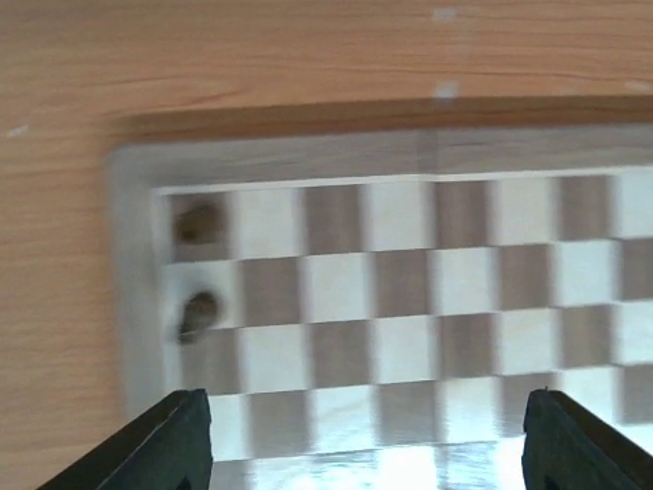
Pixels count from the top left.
[request] For this image, is the point at (458, 338) less than 0.1 meters away from the camera? Return JSON.
[reply] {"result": false}
[request] For this image, is the point at (56, 139) less than 0.2 meters away from the camera? Return JSON.
[reply] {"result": false}
[request] For this image, is the point at (141, 133) less than 0.1 meters away from the camera? Return JSON.
[reply] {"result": false}
